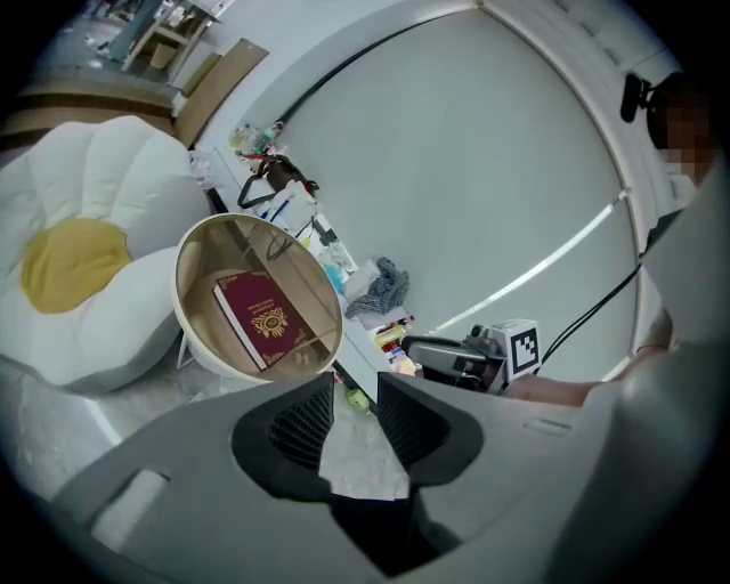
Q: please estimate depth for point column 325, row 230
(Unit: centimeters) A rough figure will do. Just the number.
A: 101
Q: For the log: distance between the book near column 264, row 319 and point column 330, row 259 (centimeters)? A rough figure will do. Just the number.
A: 61
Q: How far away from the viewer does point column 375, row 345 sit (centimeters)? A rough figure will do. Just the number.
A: 99
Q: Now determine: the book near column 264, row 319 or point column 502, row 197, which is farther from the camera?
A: point column 502, row 197
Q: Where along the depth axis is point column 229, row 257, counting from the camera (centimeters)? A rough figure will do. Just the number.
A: 61
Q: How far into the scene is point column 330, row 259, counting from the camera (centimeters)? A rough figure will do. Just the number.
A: 93
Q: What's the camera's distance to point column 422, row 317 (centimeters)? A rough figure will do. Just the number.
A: 101
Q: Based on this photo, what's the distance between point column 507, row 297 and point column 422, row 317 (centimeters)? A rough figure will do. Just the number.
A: 54
